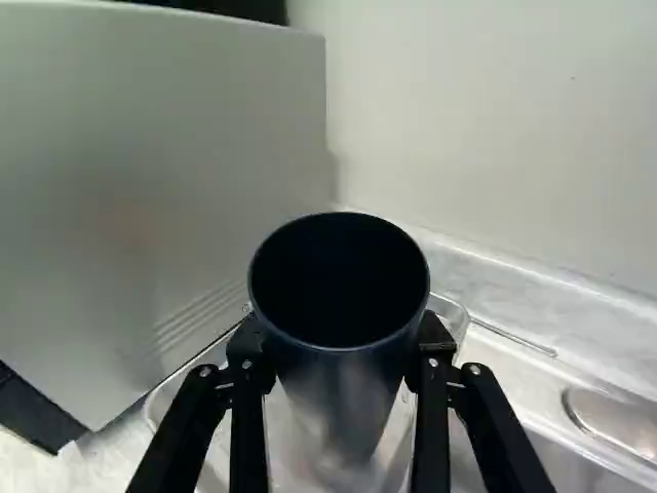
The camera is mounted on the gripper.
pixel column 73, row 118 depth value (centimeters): 14
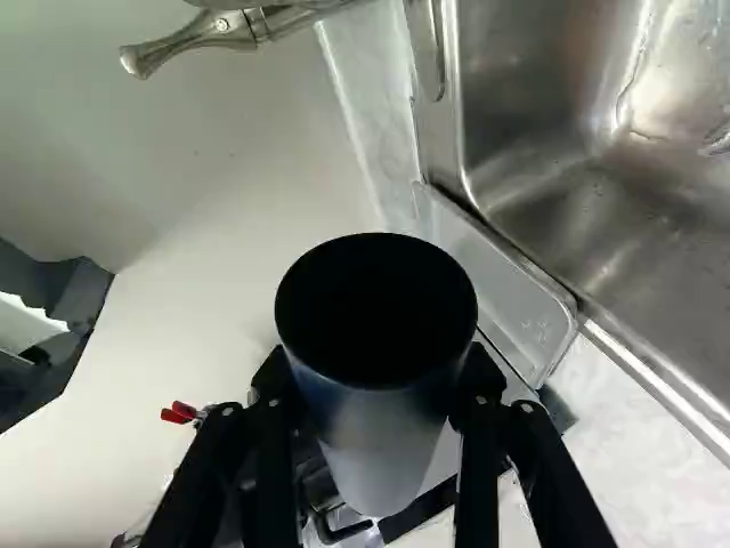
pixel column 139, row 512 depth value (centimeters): 98
